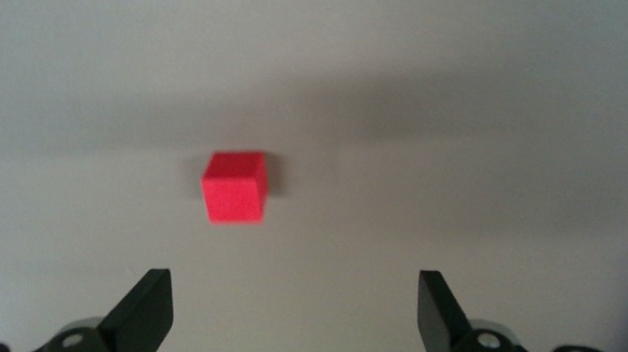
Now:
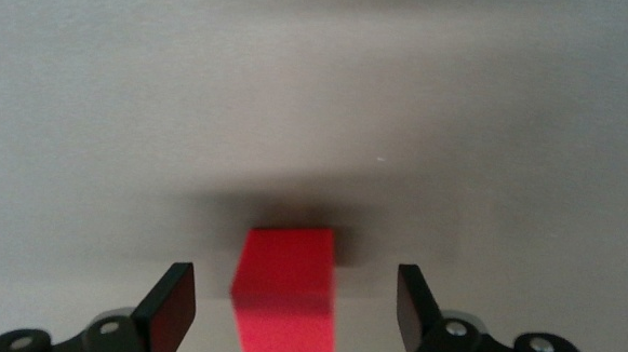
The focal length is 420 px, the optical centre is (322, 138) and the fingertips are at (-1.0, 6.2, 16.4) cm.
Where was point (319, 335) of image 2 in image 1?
[253, 207]
